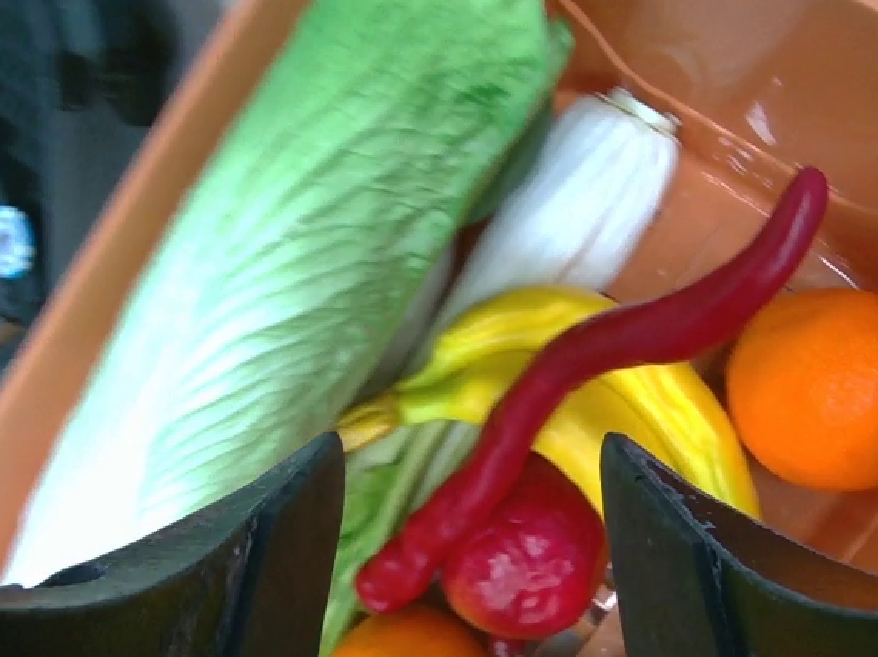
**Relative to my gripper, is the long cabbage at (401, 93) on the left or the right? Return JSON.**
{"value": "left"}

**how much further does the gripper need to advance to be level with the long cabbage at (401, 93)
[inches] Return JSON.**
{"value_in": 3.7}

